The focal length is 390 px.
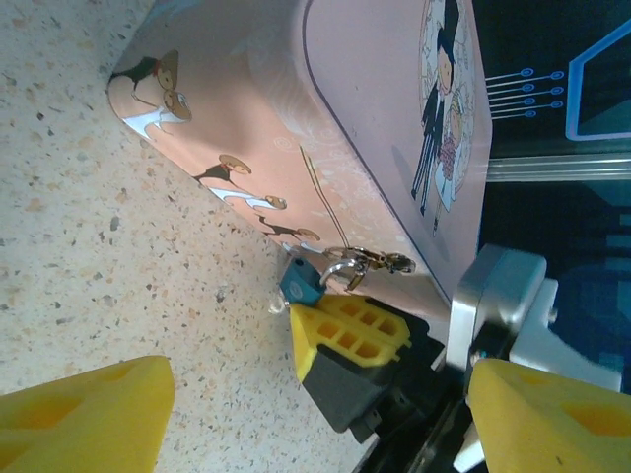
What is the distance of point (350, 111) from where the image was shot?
11.4cm

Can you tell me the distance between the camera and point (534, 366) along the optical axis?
0.117 metres

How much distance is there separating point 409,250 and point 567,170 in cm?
76.5

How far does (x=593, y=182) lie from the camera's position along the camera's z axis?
0.747 metres

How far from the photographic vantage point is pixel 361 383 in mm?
171

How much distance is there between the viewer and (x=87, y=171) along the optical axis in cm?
13.2

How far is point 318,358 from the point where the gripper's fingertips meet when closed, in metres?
0.095

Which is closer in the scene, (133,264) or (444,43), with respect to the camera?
(133,264)

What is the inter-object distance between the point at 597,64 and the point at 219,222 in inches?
24.03

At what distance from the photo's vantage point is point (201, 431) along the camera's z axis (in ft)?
0.598

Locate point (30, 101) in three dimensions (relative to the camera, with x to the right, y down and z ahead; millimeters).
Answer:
(-88, -41, 117)

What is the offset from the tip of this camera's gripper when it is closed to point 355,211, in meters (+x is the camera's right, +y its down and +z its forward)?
(0.014, -0.044, 0.055)

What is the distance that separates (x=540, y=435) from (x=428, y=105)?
0.472 feet

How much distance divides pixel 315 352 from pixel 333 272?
1.68 inches

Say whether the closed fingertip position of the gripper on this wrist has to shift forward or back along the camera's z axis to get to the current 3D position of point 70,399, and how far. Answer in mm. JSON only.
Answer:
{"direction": "back", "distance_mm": 23}

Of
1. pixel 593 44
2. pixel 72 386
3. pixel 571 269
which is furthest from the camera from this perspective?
pixel 571 269

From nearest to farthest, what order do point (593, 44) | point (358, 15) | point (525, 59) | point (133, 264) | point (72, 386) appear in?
point (72, 386), point (358, 15), point (133, 264), point (593, 44), point (525, 59)

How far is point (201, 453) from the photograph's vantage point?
0.183 meters

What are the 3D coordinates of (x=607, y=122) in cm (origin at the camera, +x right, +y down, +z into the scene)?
(49.6, -19.2, 64.3)

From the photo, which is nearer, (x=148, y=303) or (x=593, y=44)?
(x=148, y=303)

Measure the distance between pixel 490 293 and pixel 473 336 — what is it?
0.054 feet

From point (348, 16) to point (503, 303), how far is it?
10.2cm

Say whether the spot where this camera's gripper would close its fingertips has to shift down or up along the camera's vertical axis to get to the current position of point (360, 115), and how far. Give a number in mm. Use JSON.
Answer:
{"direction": "up", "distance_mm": 72}

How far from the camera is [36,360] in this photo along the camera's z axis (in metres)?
0.122

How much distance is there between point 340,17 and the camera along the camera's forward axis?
0.107 m

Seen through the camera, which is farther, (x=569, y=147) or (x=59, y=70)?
(x=569, y=147)

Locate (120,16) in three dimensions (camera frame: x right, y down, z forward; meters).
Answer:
(-0.072, -0.081, 0.139)
